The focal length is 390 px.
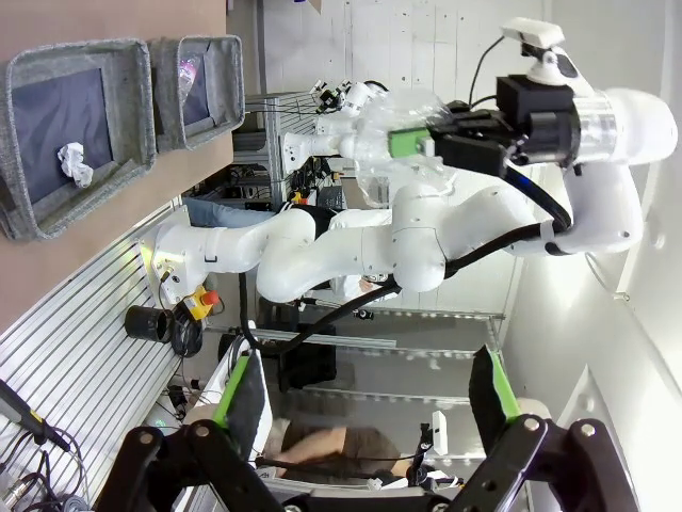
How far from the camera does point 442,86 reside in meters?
3.094

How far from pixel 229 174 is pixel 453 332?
9.795 ft

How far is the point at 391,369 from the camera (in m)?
3.811

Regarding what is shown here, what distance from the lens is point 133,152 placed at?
0.561 metres

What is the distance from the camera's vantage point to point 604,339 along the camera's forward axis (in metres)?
2.089

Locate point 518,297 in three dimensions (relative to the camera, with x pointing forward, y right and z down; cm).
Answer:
(395.8, 191.1, 38.5)

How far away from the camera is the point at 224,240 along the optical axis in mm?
898

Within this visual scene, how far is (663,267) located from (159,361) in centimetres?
223.1

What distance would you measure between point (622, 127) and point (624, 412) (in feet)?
7.256

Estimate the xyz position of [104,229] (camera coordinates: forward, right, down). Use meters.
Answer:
(0.550, -0.394, -0.053)

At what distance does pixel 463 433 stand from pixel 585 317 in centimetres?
155.7

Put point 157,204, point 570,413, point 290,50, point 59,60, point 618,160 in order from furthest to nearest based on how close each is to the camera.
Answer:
point 290,50 → point 570,413 → point 157,204 → point 59,60 → point 618,160

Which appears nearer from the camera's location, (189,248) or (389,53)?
(189,248)

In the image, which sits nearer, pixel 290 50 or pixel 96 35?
pixel 96 35

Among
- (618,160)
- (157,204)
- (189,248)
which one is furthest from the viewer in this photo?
(189,248)

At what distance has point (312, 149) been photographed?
2103mm

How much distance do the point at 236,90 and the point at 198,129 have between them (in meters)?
0.138

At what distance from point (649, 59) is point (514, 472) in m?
2.462

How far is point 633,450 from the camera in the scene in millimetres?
1535

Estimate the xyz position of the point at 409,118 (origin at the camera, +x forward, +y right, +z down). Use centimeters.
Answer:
(33.2, 5.9, -13.0)

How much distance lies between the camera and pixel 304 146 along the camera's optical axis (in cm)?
207.5

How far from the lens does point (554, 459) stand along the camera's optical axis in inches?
3.42
